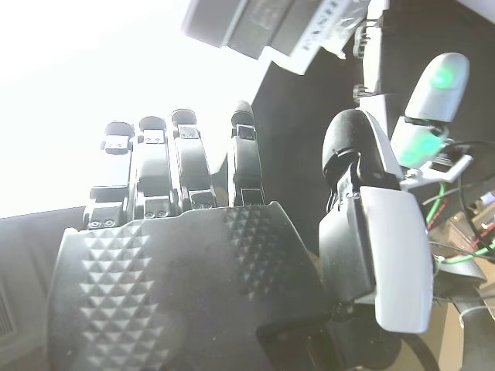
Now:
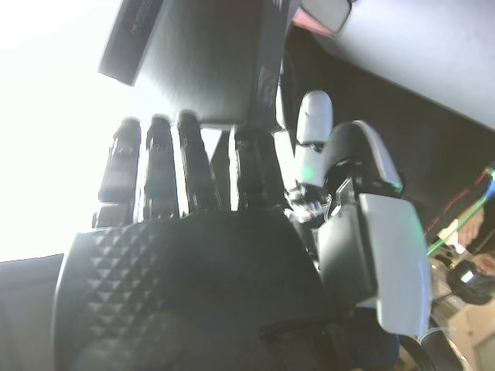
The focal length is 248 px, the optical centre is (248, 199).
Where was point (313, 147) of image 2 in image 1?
[430, 126]
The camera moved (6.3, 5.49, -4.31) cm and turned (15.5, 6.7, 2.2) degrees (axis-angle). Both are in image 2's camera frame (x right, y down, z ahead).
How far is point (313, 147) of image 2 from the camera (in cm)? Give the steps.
In image 1: (430, 126)
Lens distortion: too large to triangulate
Depth by eye ≈ 29.8 cm
